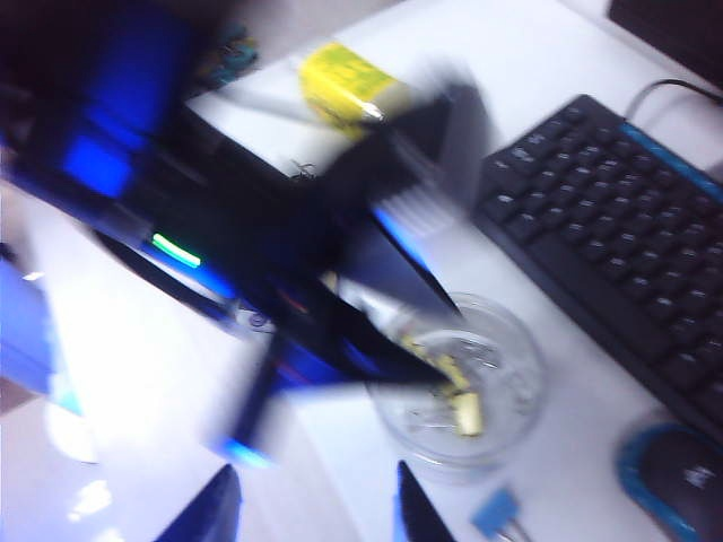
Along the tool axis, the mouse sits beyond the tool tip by 12.1 centimeters.
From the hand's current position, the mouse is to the right.
